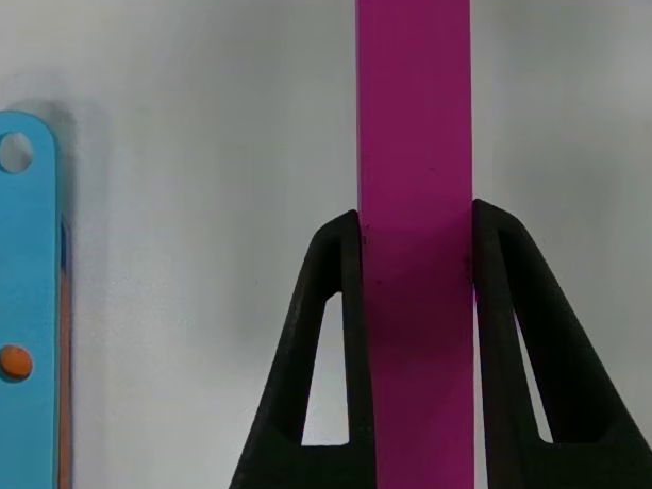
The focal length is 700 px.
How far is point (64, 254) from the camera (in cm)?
17.2
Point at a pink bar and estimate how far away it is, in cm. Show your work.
Position in the image: (416, 82)
Edges: (359, 218), (471, 216)
Size in pixels = sqrt((471 - 359)^2 + (218 - 216)^2) = 112 px
True size: about 2.0 cm
Depth = focal length * true size / size in pixels = 700 * 2.0 / 112 = 12.5 cm
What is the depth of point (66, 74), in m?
0.170
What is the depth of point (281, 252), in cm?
17.5
